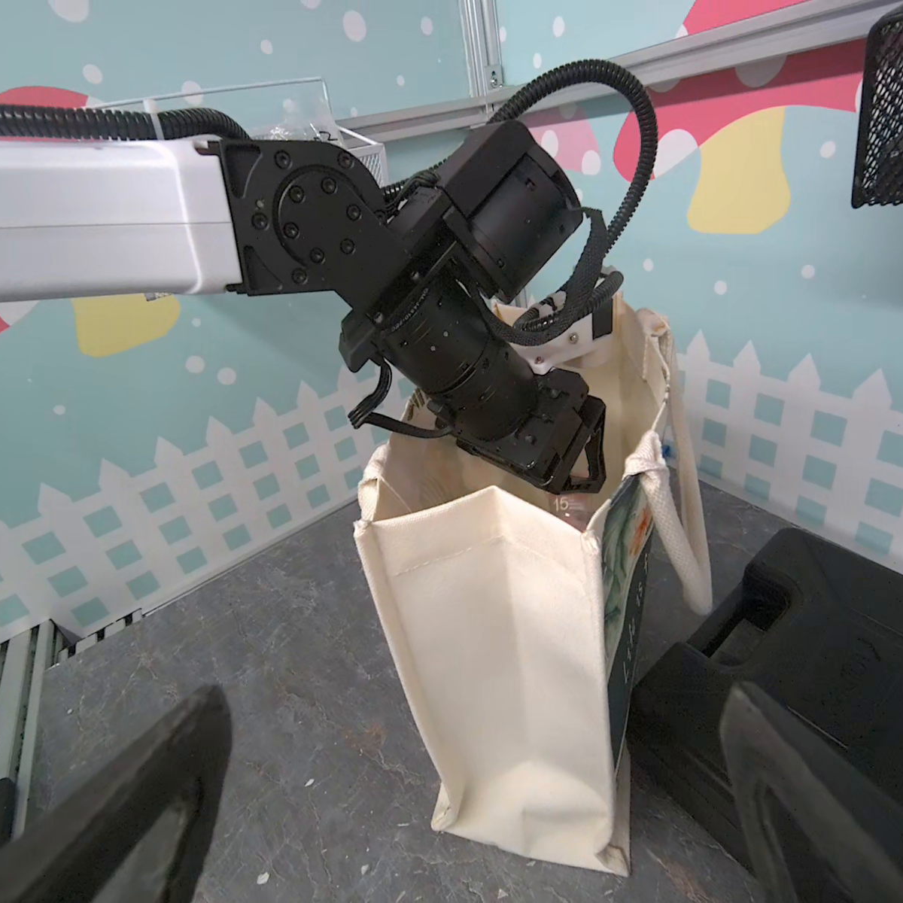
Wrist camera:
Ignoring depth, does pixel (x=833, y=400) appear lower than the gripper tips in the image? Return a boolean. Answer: False.
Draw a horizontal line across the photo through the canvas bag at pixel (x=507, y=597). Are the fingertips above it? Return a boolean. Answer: False.
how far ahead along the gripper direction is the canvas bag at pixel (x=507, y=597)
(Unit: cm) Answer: Estimated 13.9 cm.
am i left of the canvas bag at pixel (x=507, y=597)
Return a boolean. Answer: true
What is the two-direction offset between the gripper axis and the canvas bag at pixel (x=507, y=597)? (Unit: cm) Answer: It's 1.3 cm right and 9.9 cm down.
